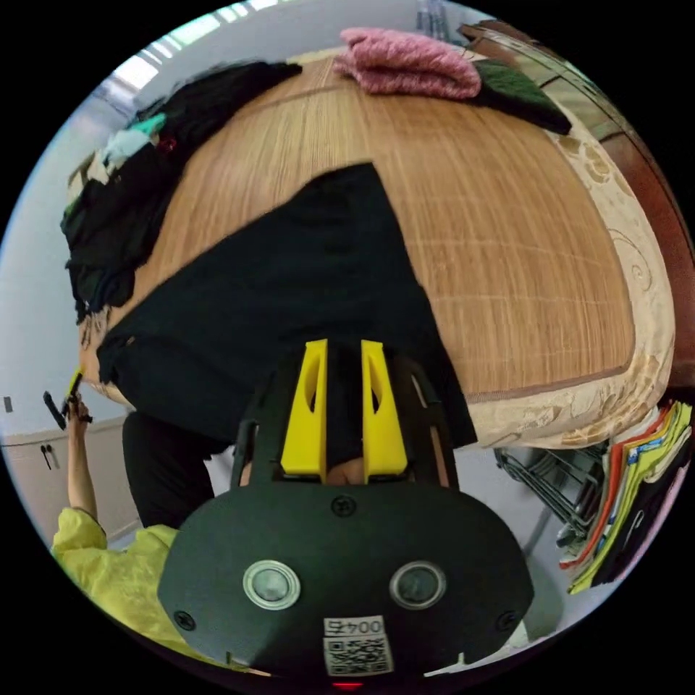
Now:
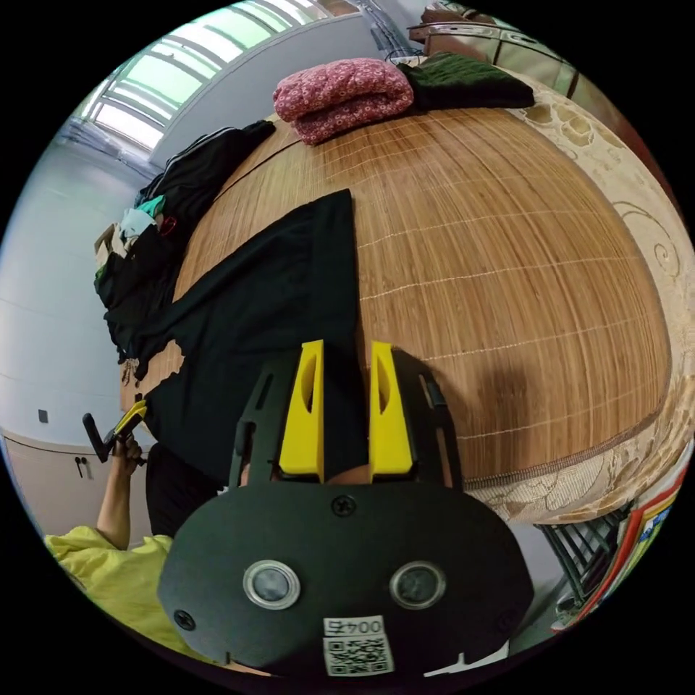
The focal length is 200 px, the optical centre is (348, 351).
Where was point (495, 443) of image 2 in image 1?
[546, 361]
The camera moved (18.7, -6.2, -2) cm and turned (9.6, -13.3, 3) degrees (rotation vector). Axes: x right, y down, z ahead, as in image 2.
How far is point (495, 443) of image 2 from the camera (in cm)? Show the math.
Same point in image 1: (546, 361)
Lens distortion: too large to triangulate
Depth ≈ 15.0 cm
